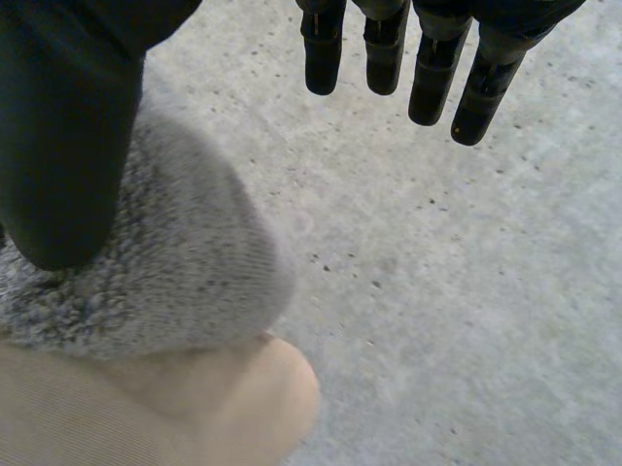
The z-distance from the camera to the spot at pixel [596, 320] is 529 millimeters.
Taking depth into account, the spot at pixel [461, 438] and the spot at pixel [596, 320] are 250 millimeters apart.
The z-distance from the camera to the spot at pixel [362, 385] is 533 millimeters.
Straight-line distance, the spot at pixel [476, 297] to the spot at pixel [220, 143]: 434 millimeters.
